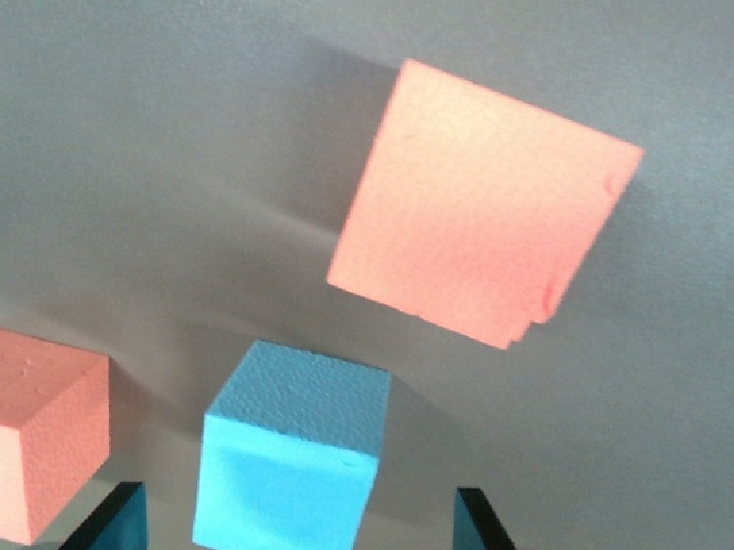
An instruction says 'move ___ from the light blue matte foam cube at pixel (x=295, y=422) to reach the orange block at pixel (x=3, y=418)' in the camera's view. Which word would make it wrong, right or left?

Right.

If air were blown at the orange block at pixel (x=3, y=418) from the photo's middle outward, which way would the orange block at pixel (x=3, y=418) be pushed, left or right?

Left.

